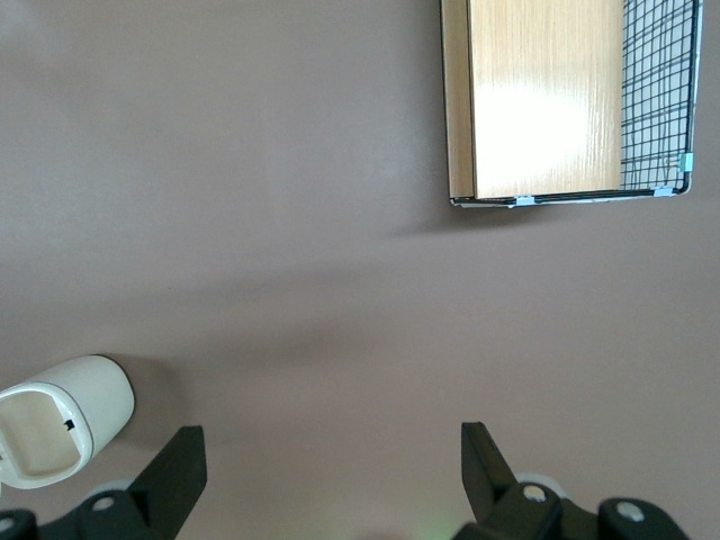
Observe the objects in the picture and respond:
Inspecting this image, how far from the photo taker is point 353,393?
65.9 centimetres

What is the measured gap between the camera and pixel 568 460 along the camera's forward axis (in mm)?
676

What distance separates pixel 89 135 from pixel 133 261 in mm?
185

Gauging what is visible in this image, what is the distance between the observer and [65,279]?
2.075 feet

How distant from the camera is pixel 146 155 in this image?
1.989 feet

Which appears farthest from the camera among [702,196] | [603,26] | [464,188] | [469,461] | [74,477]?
[74,477]

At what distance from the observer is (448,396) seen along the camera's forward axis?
660 millimetres

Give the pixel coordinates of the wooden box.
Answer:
(551, 101)

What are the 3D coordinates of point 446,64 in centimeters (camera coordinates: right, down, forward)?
(10.9, -27.9, 58.3)

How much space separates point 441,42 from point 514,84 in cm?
19.0

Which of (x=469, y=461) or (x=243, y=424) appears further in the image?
(x=243, y=424)

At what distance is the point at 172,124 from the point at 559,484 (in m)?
0.797

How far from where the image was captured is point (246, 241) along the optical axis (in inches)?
24.58

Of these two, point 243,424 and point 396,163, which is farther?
point 243,424

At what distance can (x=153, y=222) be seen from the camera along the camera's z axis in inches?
24.42

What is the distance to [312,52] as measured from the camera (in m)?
0.586

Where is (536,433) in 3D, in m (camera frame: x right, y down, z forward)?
(0.265, 0.253, 0.669)

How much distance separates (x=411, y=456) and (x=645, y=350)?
1.282 ft
